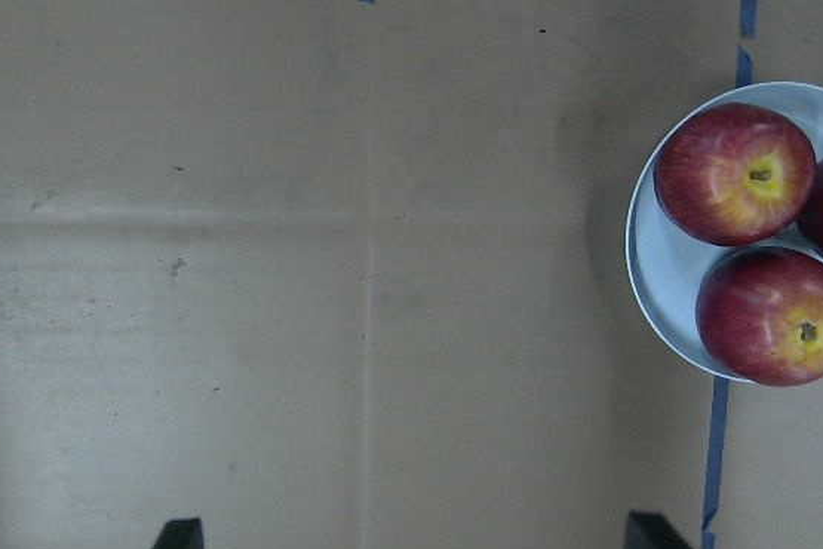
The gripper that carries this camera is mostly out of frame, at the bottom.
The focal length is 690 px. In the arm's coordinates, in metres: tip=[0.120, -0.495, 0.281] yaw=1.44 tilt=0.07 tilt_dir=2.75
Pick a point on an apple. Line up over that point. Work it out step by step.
Apple: pixel (736, 168)
Going straight down, the gripper lands at: (372, 352)
Gap right in the image ≈ 0.190 m
Gap up in the image ≈ 0.104 m
Image right, in the arm's axes = (cos(yaw), sin(yaw)) = (cos(1.44), sin(1.44)) = (0.130, 0.991)
Image up, in the arm's axes = (-sin(yaw), cos(yaw)) = (-0.991, 0.130)
Move = gap right × image right + gap up × image up = 0.190 × (0.130, 0.991) + 0.104 × (-0.991, 0.130) = (-0.078, 0.202) m
New position = tip + move = (0.120, -0.495) + (-0.078, 0.202) = (0.042, -0.293) m
Distance to move = √((-0.078)² + 0.202²) = 0.217 m
Lined up before moving (within 0.02 m)? 0.217 ≥ 0.02, so no
